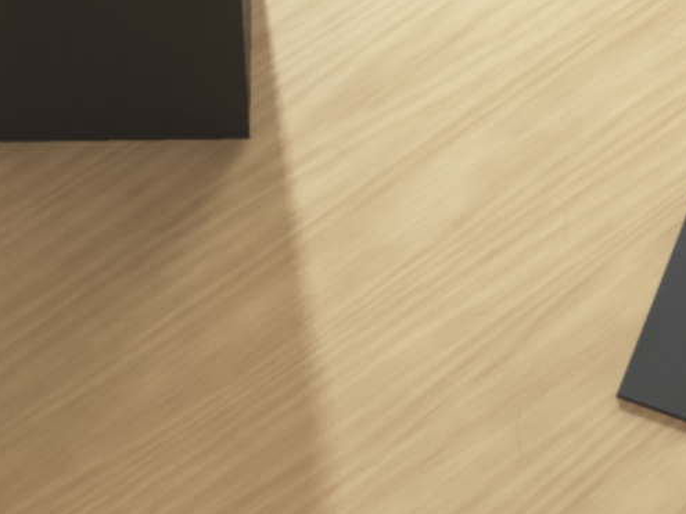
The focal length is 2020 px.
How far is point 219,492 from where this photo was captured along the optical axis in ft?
2.392

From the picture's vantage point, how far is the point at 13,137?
0.807 metres

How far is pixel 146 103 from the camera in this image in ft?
2.590

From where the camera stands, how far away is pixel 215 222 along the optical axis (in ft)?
2.598

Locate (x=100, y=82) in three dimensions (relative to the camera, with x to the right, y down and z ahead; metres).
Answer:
(-0.094, -0.068, 0.778)

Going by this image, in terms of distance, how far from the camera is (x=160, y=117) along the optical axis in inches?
31.39

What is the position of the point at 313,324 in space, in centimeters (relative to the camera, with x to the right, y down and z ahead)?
(-1.1, 2.6, 76.7)

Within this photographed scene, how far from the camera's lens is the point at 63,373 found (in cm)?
75.5

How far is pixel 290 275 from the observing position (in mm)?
779

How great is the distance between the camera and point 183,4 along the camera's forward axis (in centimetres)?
73.9

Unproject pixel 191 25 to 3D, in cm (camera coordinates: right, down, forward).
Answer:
(-5.6, -8.6, 75.0)

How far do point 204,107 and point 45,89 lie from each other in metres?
0.063

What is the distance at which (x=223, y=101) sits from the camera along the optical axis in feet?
2.590
